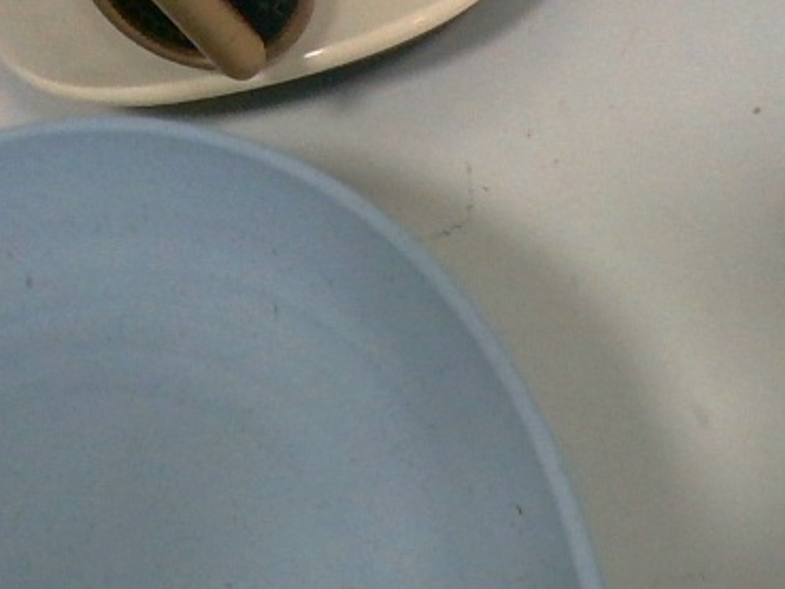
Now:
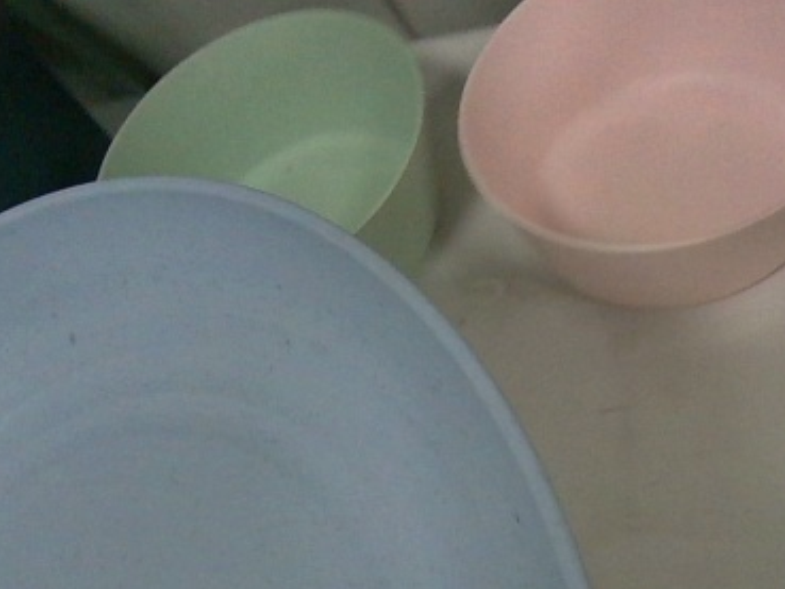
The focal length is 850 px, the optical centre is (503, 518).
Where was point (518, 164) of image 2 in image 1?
out of view
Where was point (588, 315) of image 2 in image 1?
out of view
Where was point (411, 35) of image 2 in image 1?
out of view
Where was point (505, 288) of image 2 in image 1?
out of view
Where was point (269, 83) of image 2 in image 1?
out of view
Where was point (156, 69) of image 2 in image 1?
out of view
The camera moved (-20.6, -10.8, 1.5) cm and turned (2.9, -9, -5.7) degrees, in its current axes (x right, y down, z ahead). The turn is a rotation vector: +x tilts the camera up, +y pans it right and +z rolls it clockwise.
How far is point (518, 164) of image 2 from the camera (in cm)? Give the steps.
Same point in image 1: out of view, so can't triangulate
Depth by eye ≈ 27.3 cm
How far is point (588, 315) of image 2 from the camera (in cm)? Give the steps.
Same point in image 1: out of view, so can't triangulate
Depth by eye ≈ 27.1 cm
